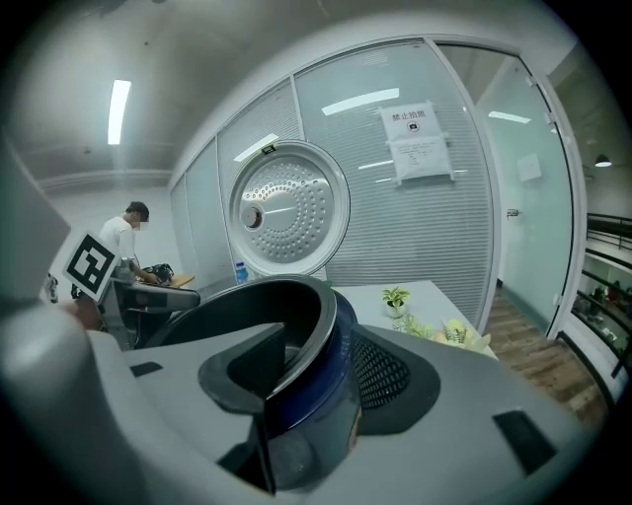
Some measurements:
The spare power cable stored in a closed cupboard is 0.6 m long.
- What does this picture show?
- It shows a wide-angle view over a gripper of an open pot-like appliance by a white table in a room with glass partitions.
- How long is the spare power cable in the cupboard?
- The spare power cable is 0.6 m long.
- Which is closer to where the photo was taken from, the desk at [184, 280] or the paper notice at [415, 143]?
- The paper notice
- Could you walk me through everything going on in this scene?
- A dark round pot-like appliance with its dimpled metal lid raised sits in front of the camera, close to the gripper, with a small green plant on a white table behind it. Beyond the table are glass partitions with blinds, a paper notice and an open glass door. On the left, a person in a white top and dark cap is busy near another table.
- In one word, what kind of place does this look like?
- Office
